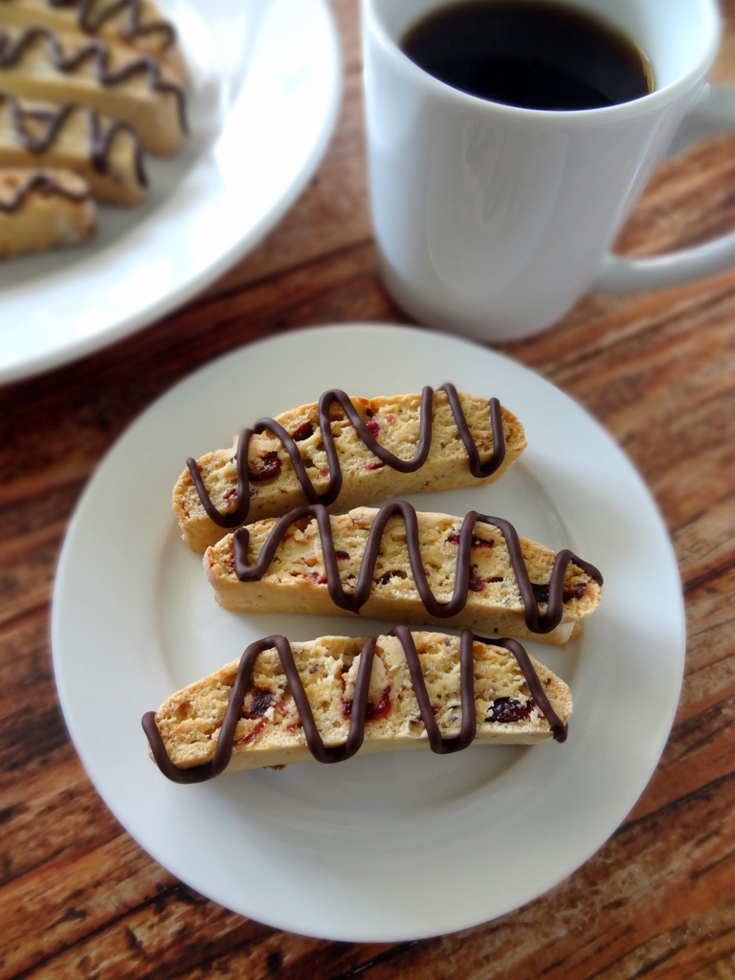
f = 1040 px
For the white round plate located at [390, 801], the width is sixteen centimetres.
The white round plate located at [390, 801] sits twenty-six centimetres from the camera.
